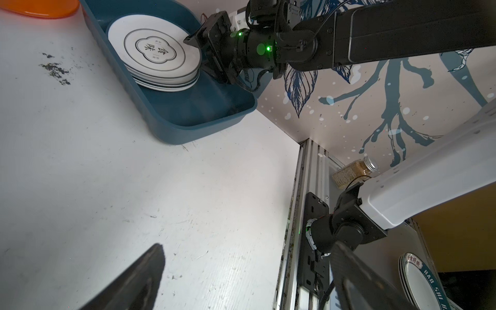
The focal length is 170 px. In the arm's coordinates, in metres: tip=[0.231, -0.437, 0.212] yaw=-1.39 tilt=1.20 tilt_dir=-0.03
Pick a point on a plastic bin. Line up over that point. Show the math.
Plastic bin: pixel (185, 115)
Where the gripper would land: (171, 282)
Error right in the image ≈ -0.044 m, ignoring height (the point only appears right of the landing spot because of the viewpoint)
Error up in the image ≈ 0.268 m
Image right, in the arm's axes = (cos(yaw), sin(yaw)) = (cos(-1.39), sin(-1.39)) = (0.180, -0.984)
Image up, in the arm's axes = (-sin(yaw), cos(yaw)) = (0.984, 0.180)
Move = error right × image right + error up × image up = -0.044 × (0.180, -0.984) + 0.268 × (0.984, 0.180) = (0.256, 0.092) m
Goal = tip + move = (0.231, -0.437) + (0.256, 0.092) = (0.487, -0.345) m
Distance to move = √(0.256² + 0.092²) = 0.272 m
Lined up to begin with (within 0.02 m)? 0.272 ≥ 0.02, so no
